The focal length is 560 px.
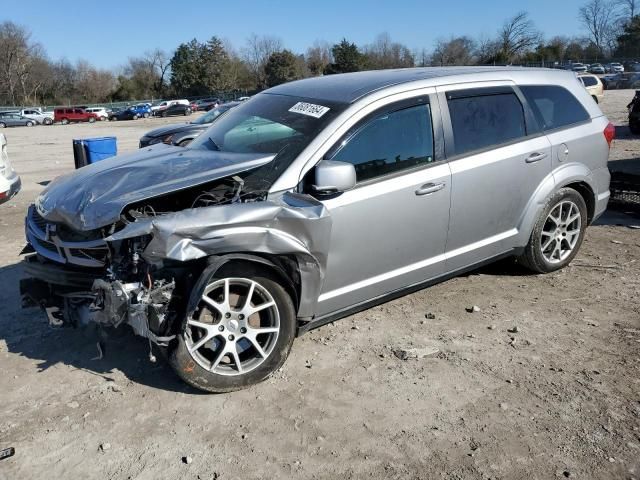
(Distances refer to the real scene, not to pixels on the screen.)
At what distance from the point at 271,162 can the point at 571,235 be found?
308 centimetres

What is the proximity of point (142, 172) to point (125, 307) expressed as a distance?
3.56ft

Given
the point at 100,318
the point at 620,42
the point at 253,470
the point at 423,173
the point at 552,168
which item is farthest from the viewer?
the point at 620,42

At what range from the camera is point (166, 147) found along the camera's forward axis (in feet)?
16.2

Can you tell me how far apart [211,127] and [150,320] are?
92.0 inches

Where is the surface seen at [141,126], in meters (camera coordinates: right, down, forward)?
(-13.45, -8.55, 42.38)

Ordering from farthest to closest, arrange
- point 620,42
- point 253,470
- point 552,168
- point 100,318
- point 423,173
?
1. point 620,42
2. point 552,168
3. point 423,173
4. point 100,318
5. point 253,470

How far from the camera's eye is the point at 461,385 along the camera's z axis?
353 cm

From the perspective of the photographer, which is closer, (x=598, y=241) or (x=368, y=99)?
(x=368, y=99)

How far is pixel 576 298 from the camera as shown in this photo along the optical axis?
477 centimetres

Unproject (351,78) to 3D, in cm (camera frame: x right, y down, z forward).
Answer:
(25, -130, 452)

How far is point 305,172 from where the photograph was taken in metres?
3.68

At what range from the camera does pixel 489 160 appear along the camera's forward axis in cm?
442

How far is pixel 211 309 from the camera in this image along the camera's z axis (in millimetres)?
3434

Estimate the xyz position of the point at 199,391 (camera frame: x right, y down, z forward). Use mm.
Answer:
(-758, 953, 3537)

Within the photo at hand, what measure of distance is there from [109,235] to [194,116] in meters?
54.2

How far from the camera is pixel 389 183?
3.91 metres

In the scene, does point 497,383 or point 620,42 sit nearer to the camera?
point 497,383

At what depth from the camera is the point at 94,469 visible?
2.88 meters

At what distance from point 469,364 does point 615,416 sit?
918 mm

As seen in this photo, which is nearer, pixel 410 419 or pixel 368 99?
pixel 410 419

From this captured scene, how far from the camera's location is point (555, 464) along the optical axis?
9.16 feet

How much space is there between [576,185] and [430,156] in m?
1.88
